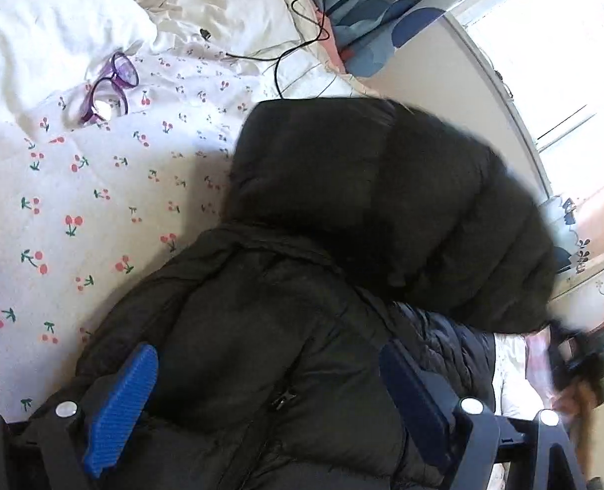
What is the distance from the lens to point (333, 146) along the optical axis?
200mm

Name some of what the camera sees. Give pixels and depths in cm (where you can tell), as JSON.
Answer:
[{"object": "black puffer jacket", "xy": [267, 428], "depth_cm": 16.3}, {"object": "black cable", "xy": [305, 44]}]

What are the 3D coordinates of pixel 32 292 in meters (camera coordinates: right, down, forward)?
(-0.147, 0.024, 0.119)

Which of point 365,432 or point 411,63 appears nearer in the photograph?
point 365,432

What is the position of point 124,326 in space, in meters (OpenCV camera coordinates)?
(-0.091, 0.041, 0.135)

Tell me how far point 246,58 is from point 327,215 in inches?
17.75

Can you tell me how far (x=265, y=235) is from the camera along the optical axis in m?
0.21

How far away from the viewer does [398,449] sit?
203 mm

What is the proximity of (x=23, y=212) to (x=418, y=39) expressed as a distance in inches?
43.04

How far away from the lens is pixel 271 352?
0.592ft

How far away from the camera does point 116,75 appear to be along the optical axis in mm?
245

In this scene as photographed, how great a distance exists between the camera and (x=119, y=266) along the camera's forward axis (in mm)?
185

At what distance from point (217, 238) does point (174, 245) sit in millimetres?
59

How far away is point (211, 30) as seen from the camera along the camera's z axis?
41.6cm

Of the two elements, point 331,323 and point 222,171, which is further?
point 222,171

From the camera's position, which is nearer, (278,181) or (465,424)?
(465,424)

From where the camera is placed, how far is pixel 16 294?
108 mm

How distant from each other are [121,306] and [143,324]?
19 mm
